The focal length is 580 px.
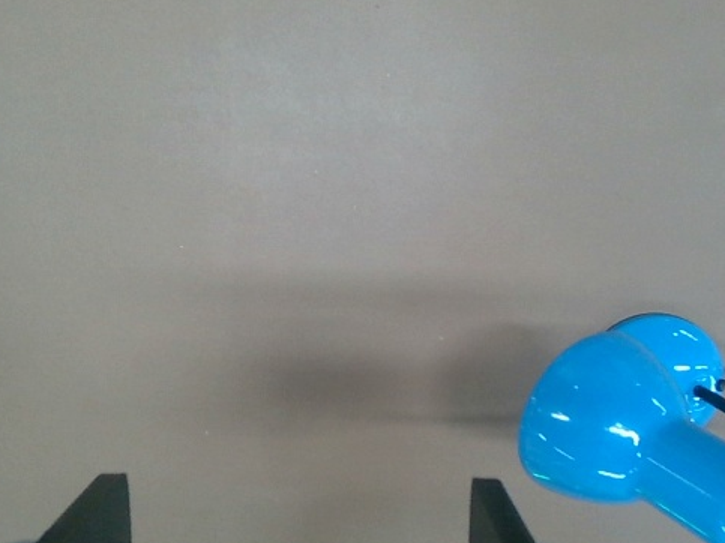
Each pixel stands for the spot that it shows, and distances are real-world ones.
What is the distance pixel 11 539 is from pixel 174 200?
406 mm

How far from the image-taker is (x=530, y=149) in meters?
0.55

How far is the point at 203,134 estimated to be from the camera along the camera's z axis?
1.768 feet

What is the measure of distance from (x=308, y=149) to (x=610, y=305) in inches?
13.00

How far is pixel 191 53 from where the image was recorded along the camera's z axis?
0.53 meters

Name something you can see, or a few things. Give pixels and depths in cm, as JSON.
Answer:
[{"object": "blue lamp", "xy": [655, 432], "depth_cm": 32.7}]

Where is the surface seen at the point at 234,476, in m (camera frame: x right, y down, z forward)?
(-0.132, 0.212, 0.593)

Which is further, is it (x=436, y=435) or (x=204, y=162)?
(x=436, y=435)

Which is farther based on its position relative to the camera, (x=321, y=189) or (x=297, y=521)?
(x=297, y=521)

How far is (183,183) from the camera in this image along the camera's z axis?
0.55 metres

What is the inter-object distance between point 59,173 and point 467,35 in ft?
1.32

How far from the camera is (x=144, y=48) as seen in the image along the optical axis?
525 mm

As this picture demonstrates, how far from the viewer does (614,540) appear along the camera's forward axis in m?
0.61

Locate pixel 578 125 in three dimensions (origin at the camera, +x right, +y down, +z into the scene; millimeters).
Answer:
(201, -136, 548)

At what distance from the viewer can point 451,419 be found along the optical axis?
590mm

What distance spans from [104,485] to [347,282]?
435mm

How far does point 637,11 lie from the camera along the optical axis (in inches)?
21.01

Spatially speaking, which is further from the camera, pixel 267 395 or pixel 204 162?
pixel 267 395
